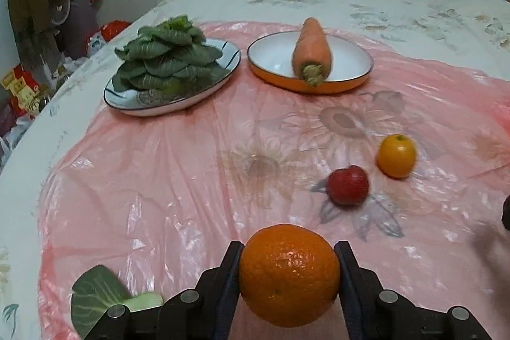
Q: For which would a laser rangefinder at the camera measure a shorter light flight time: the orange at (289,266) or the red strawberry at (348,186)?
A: The orange.
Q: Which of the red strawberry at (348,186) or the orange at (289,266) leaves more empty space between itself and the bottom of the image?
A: The red strawberry.
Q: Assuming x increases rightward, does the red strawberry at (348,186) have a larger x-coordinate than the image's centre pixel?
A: Yes.
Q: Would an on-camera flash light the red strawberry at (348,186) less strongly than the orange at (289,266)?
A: Yes.
